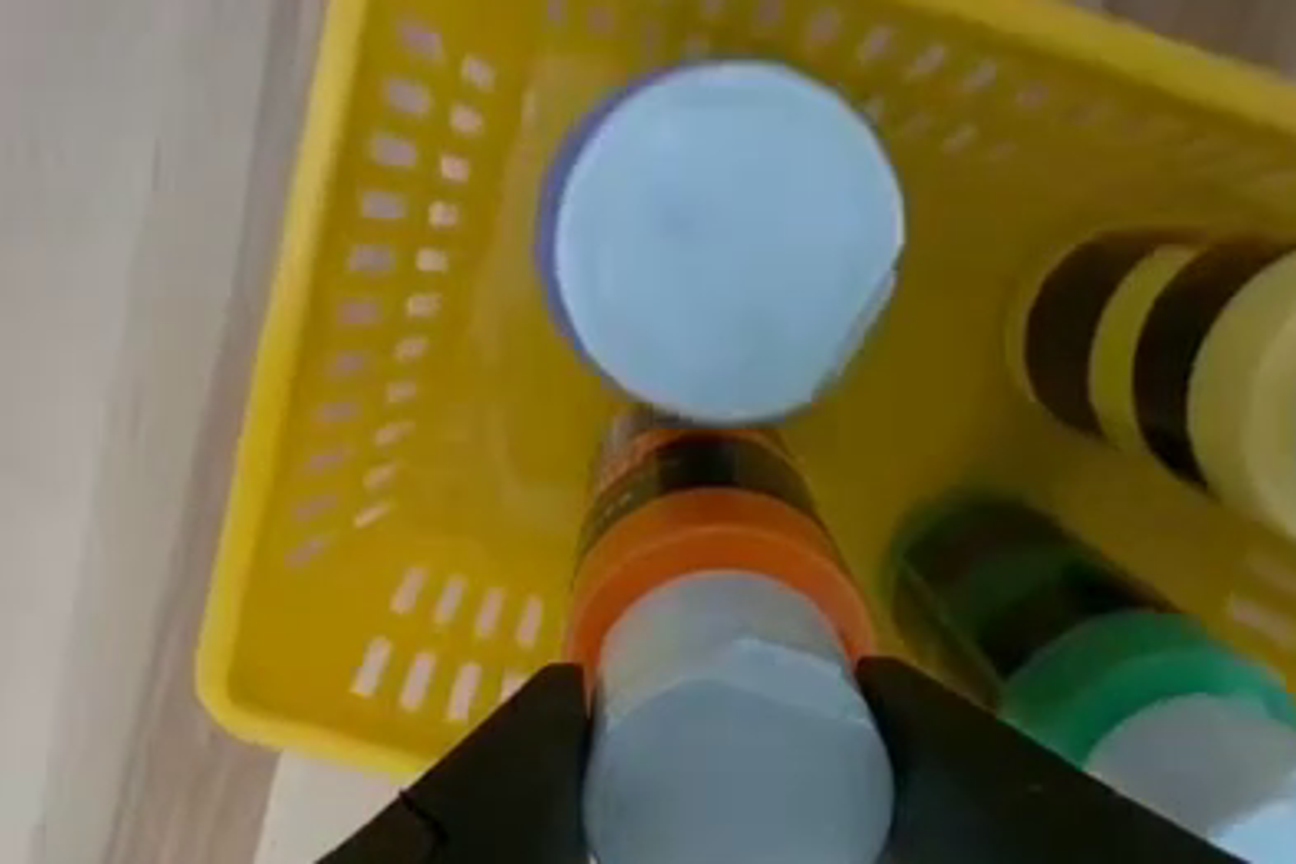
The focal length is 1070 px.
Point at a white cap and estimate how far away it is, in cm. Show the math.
Location: (740, 766)
Edges: (591, 751), (885, 751)
Apparent span = 885 - 591 = 294 px
Physical span ≈ 2.4 cm
Depth = focal length × physical span / apparent span = 1070 × 2.4 / 294 = 8.7 cm
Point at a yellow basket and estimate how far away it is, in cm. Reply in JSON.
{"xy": [1070, 130], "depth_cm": 14.3}
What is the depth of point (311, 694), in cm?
14.7
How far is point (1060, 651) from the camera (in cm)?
13.3
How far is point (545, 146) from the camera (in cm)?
17.5
